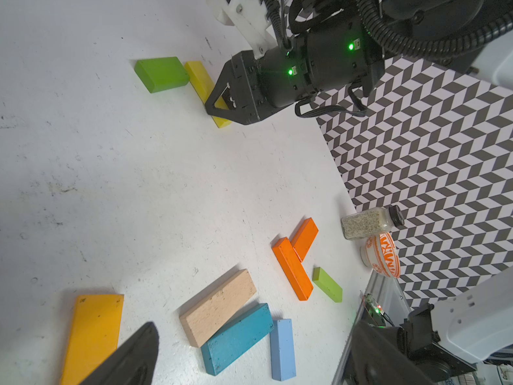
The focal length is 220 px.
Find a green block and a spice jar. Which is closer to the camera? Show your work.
Green block: at (163, 75), depth ≈ 26.0 cm
Spice jar: at (373, 221), depth ≈ 45.7 cm
Comparison: 26.0 < 45.7
Answer: green block
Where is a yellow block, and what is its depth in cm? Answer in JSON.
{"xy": [93, 339], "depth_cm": 15.1}
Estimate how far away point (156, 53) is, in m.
0.284
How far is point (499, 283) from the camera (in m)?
0.257
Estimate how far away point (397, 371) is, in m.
0.064
